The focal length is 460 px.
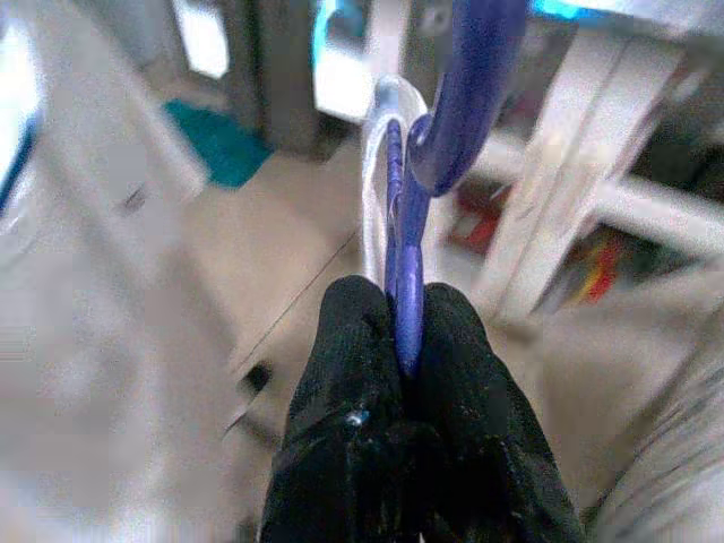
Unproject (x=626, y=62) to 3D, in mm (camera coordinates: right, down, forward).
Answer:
(319, -242, 546)

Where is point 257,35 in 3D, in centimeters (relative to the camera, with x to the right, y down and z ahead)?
(-24.2, -53.6, 106.9)

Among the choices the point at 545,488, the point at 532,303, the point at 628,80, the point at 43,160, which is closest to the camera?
the point at 545,488

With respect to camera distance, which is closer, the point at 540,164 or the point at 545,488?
the point at 545,488

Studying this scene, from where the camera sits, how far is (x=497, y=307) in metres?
0.970

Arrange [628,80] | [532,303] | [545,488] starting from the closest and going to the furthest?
1. [545,488]
2. [628,80]
3. [532,303]

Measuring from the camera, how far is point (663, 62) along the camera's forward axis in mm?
529

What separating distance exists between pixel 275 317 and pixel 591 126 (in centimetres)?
70.7

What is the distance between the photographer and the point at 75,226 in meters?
0.316

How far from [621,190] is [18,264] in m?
0.697

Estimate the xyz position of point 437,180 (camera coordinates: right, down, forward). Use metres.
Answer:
(0.010, -0.011, 0.062)

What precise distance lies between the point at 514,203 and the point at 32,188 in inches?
26.26

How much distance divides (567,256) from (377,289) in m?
0.826

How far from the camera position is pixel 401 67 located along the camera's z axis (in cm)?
73.8

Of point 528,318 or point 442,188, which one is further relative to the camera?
point 528,318

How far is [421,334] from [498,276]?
2.845 feet

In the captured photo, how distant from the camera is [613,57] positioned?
549mm

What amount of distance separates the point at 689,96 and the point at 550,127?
0.540 feet

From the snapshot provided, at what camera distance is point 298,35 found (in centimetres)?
103.4

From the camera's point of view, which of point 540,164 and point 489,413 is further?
point 540,164

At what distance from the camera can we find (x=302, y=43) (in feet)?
3.434

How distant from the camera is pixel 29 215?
28.2 centimetres

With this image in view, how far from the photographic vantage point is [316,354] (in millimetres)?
72
